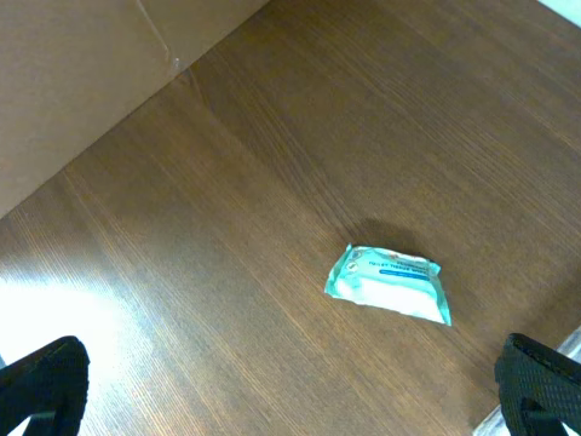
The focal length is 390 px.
the spot at (x=207, y=22) depth: 52.2 centimeters
lens-to-spot at (x=494, y=286) distance: 41.4 centimeters
nearest pick (the spot at (x=573, y=262), the spot at (x=132, y=270)): the spot at (x=573, y=262)
